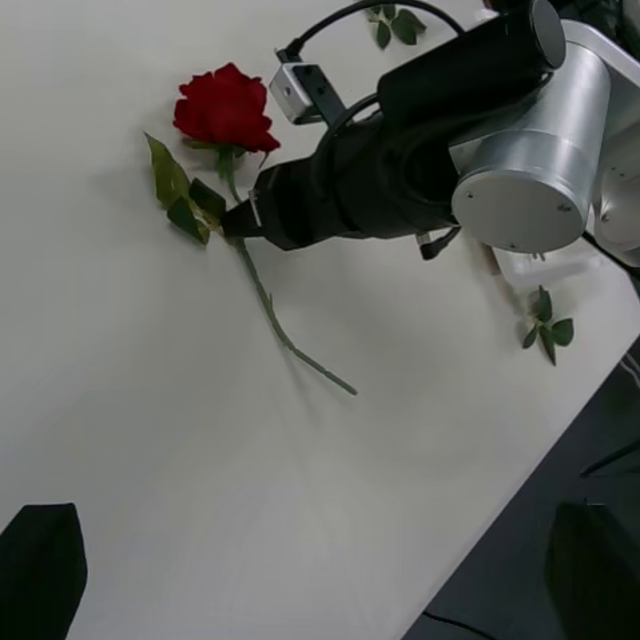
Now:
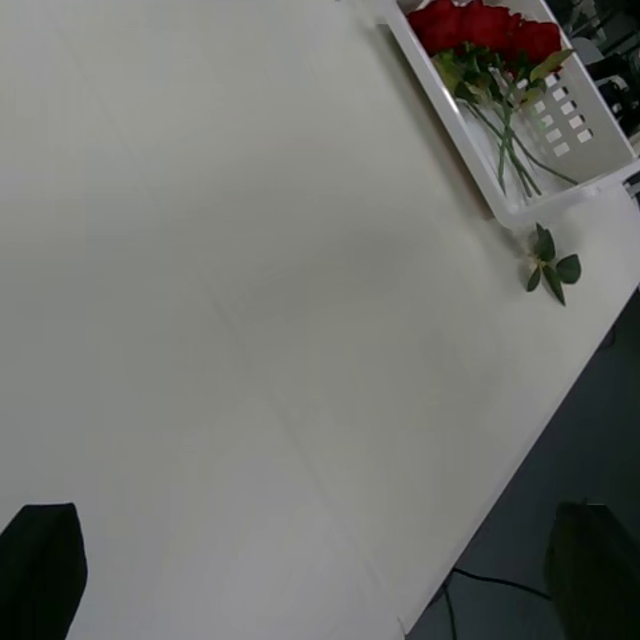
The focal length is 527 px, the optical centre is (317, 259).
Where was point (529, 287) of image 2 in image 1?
[525, 345]
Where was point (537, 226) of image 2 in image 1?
[540, 288]
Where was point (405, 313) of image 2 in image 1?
[411, 354]
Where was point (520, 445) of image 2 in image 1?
[501, 495]
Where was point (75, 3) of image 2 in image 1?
[151, 25]
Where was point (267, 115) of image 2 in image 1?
[308, 151]
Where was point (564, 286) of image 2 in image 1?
[557, 347]
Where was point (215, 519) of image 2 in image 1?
[221, 527]
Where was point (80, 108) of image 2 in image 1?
[144, 124]
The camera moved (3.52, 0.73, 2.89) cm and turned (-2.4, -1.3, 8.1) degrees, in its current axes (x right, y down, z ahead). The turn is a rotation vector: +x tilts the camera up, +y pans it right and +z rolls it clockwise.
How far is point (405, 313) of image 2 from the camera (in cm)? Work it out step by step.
In image 1: (411, 354)
Lens distortion: small
With the camera's turn undone = (411, 354) rotated by (2.4, 1.3, -8.1) degrees = (434, 317)
Disparity in x = 434 - 405 = 29 px
Pixels from centre = 434 - 317 = 117 px
Depth = (focal length * move right - pixels from centre * move ahead) / disparity = (527 * 3.52 - 117 * 2.89) / 29 = (1855.04 - 338.13) / 29 = 1516.91 / 29 = 52.3 cm
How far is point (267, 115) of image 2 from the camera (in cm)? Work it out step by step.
In image 1: (308, 151)
Lens distortion: small
With the camera's turn undone = (308, 151) rotated by (2.4, 1.3, -8.1) degrees = (303, 129)
Disparity in x = 303 - 267 = 36 px
Pixels from centre = 303 - 317 = -14 px
Depth = (focal length * move right - pixels from centre * move ahead) / disparity = (527 * 3.52 - (-14) * 2.89) / 36 = (1855.04 - (-40.46)) / 36 = 1895.5 / 36 = 52.7 cm
